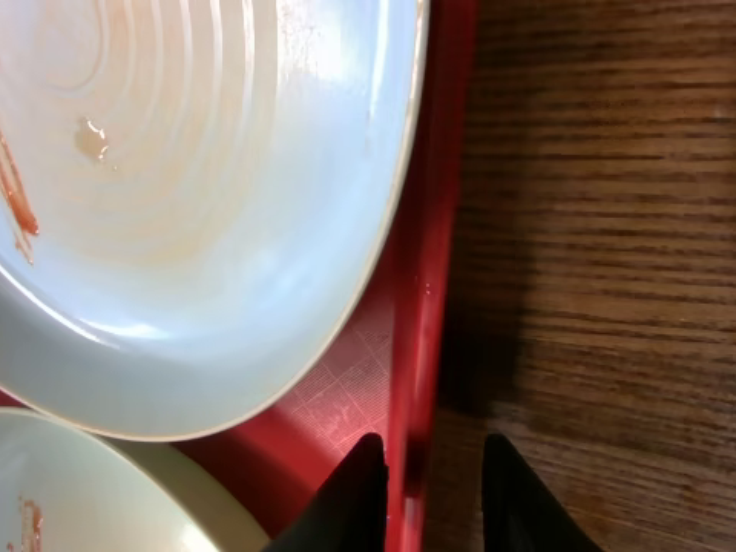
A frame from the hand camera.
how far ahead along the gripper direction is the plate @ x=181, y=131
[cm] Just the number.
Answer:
3.4
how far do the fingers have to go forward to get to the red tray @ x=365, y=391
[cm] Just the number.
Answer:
1.7
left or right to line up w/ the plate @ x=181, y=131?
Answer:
left
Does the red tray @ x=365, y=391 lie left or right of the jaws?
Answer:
left
